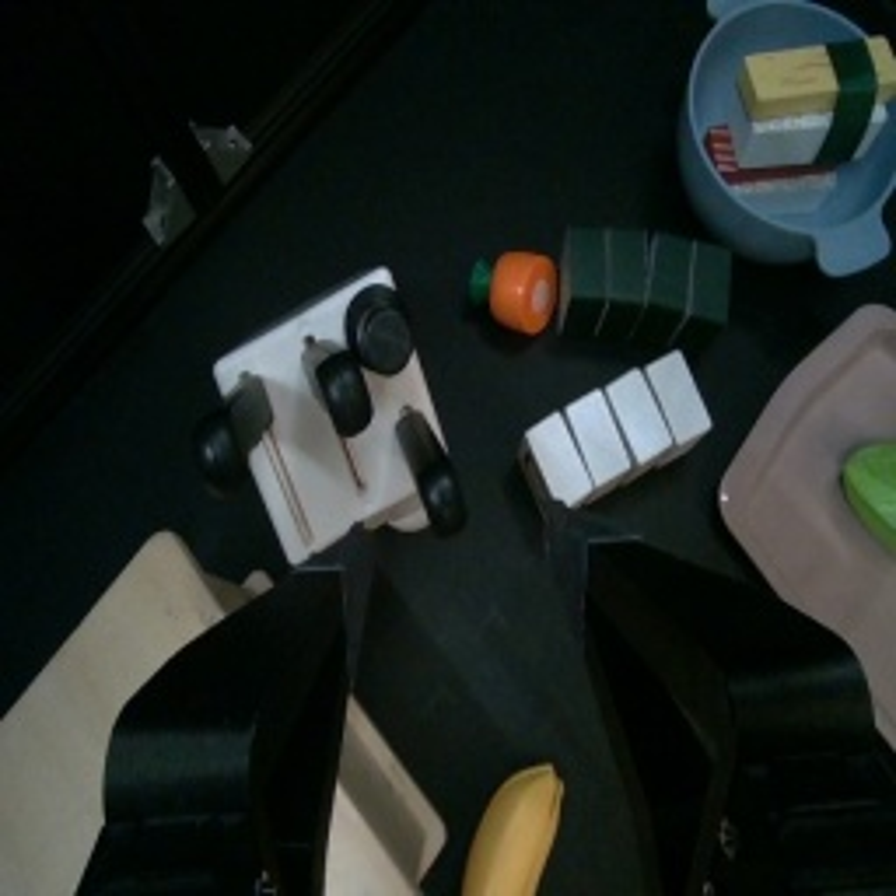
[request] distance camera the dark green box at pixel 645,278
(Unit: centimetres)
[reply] ~30.3 cm
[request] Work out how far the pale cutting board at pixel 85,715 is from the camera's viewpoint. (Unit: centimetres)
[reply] ~18.9 cm
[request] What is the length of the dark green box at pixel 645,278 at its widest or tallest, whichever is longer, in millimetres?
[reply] ~89 mm
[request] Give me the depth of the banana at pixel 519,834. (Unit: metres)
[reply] ~0.251 m
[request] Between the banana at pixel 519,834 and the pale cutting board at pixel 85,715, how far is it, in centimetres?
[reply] ~18.2 cm
